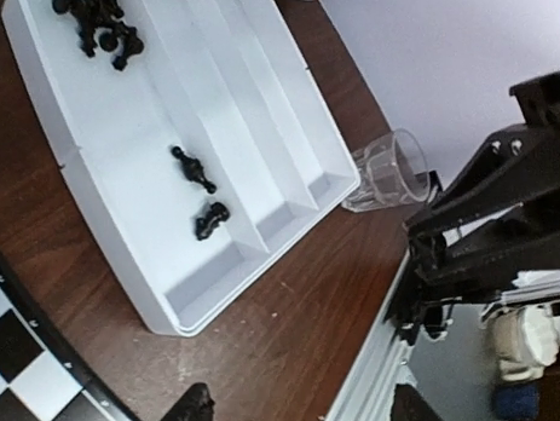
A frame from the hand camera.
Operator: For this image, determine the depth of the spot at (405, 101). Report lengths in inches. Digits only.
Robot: 25
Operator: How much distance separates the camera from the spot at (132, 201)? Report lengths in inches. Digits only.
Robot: 11
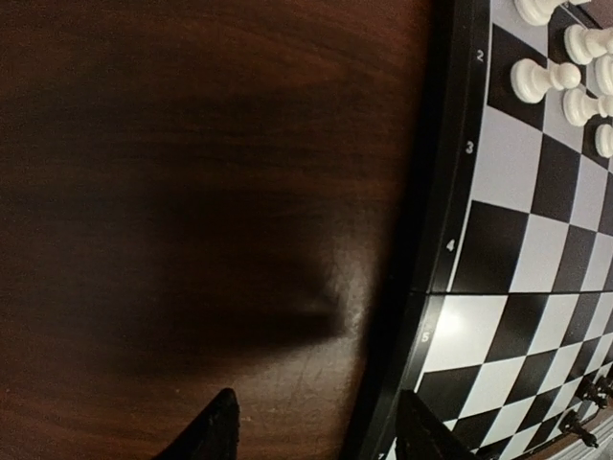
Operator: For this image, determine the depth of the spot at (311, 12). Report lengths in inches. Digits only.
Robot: 3
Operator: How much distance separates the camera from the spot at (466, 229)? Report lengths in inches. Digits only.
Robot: 4
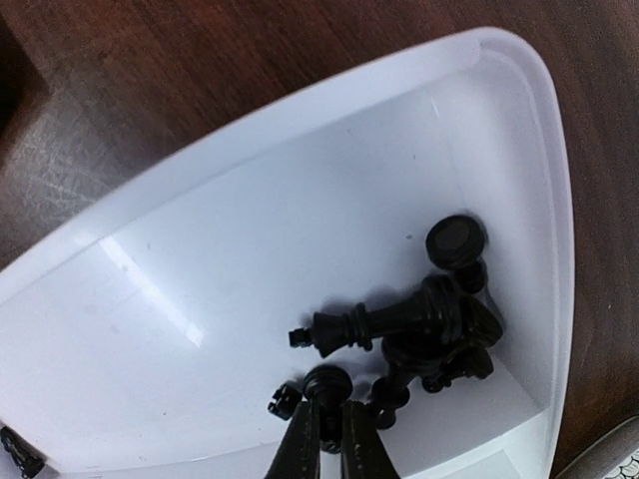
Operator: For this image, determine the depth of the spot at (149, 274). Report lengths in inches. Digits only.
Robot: 3
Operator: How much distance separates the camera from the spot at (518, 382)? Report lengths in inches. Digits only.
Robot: 4
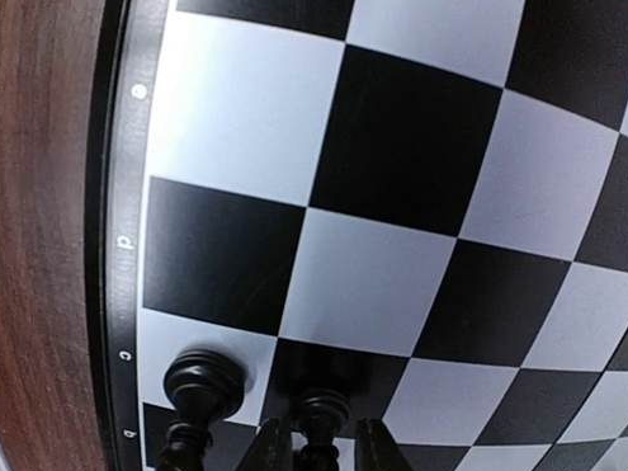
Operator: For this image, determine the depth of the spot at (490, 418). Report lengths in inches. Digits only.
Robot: 4
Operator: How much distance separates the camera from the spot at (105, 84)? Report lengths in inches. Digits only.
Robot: 3
